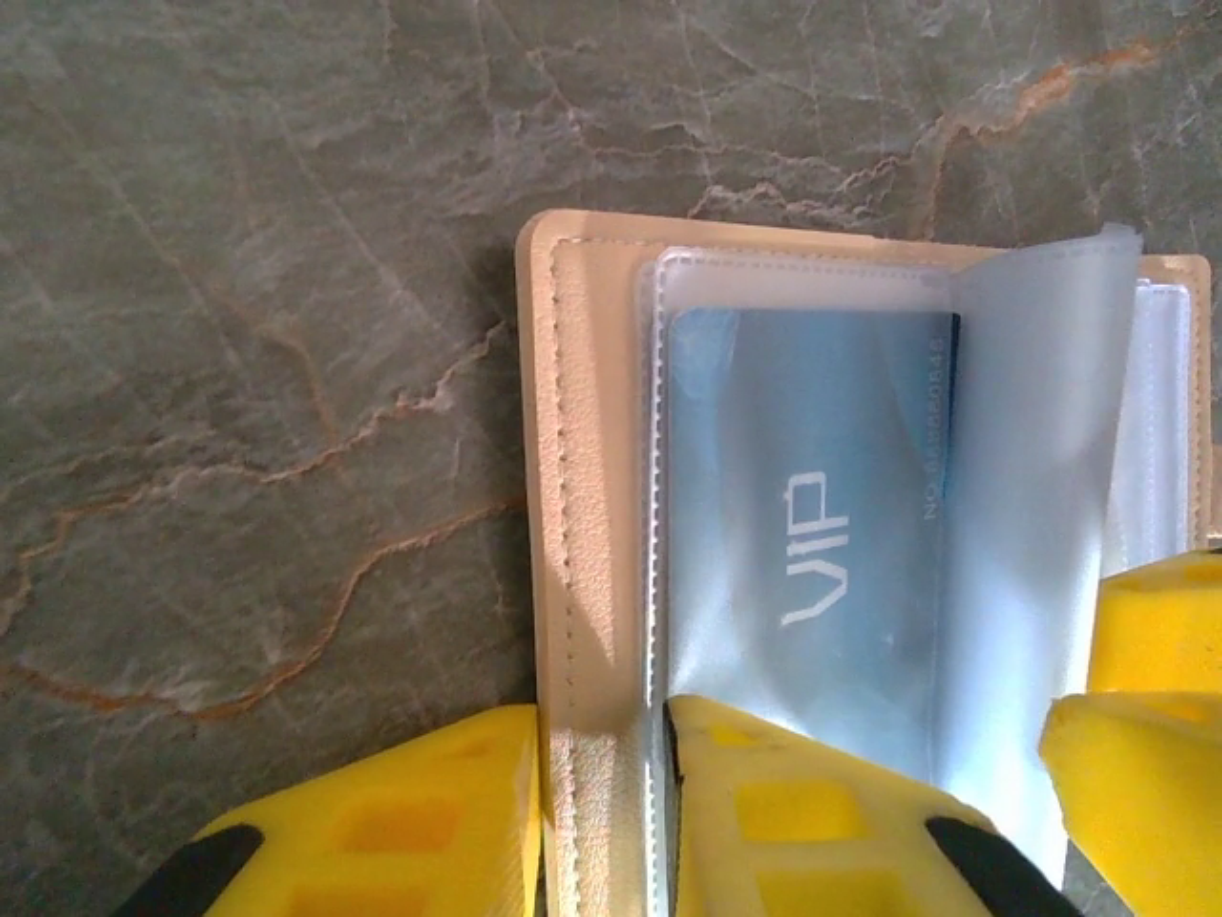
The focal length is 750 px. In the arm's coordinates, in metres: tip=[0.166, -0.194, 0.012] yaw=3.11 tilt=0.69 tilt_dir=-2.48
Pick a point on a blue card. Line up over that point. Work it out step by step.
Blue card: pixel (802, 476)
Where the gripper would land: (611, 738)
Gap right in the image: about 0.026 m
Gap up in the image: about 0.032 m
Image right, in the arm's axes = (cos(yaw), sin(yaw)) = (cos(3.11), sin(3.11)) = (-1.000, 0.032)
Image up, in the arm's axes = (-sin(yaw), cos(yaw)) = (-0.032, -1.000)
Move = gap right * image right + gap up * image up = 0.026 * (-1.000, 0.032) + 0.032 * (-0.032, -1.000) = (-0.027, -0.031) m
Target = tip + move = (0.166, -0.194) + (-0.027, -0.031) = (0.139, -0.225) m
Length of the move = sqrt((-0.027)^2 + (-0.031)^2) = 0.041 m
Lined up before the move (within 0.02 m)? 0.041 >= 0.02, so no
